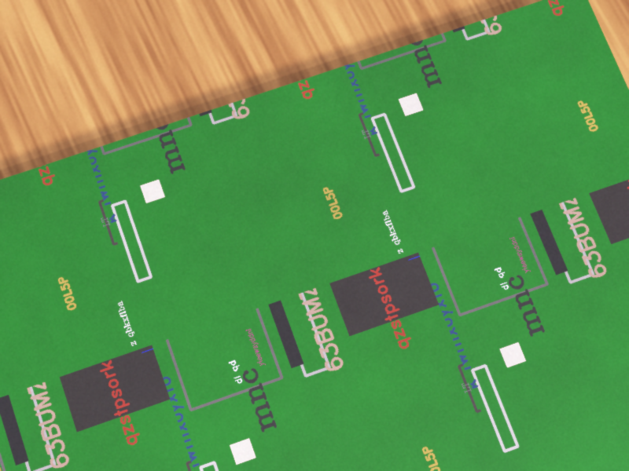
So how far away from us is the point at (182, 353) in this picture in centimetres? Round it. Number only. 47
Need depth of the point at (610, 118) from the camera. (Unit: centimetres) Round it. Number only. 49
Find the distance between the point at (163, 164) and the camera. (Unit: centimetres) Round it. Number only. 48
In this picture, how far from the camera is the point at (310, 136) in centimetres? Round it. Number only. 49
